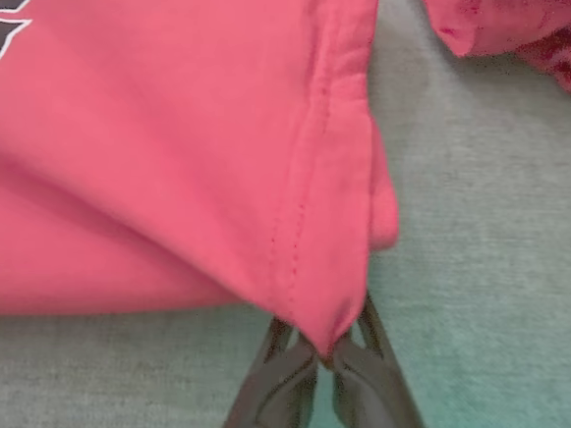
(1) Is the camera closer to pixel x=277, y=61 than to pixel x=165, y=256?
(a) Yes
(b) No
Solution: (b) No
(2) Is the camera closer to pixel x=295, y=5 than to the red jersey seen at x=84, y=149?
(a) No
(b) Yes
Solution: (a) No
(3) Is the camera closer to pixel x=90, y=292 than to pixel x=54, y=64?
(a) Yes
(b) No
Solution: (a) Yes
